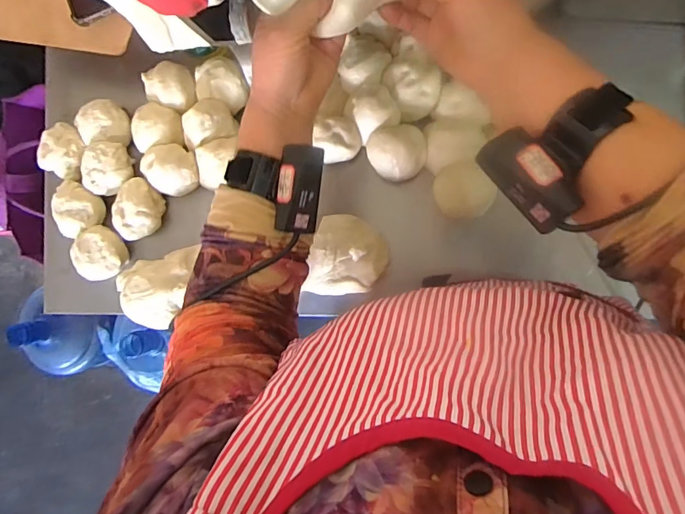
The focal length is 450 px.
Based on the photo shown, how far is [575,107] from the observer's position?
29.3 cm

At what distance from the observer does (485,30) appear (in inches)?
12.53

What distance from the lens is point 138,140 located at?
1.918 feet

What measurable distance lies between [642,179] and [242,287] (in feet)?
0.949

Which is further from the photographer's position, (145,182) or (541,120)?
(145,182)

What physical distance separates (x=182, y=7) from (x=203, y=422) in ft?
0.848

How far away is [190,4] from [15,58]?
0.943 metres

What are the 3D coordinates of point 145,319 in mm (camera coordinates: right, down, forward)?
(-244, 78, 562)

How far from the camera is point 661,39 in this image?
0.524m

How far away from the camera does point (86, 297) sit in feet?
2.239

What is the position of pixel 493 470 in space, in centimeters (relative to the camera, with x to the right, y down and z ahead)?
(7.0, 9.9, 21.1)

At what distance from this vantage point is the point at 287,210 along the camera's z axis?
1.176 ft

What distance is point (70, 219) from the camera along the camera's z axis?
590 millimetres

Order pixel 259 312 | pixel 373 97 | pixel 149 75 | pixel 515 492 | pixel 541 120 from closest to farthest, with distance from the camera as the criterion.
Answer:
pixel 515 492, pixel 541 120, pixel 259 312, pixel 373 97, pixel 149 75

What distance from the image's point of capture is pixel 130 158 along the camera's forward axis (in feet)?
1.997

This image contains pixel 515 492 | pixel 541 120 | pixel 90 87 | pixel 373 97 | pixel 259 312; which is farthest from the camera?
pixel 90 87

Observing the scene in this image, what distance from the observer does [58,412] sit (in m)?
1.509

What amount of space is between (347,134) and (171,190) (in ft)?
0.781

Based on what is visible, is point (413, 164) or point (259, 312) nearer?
point (259, 312)

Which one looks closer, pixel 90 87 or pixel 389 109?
pixel 389 109

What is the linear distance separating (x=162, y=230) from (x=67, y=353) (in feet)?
2.404

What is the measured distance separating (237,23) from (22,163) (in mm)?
598

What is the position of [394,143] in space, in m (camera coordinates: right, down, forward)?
(0.059, -0.131, 0.521)
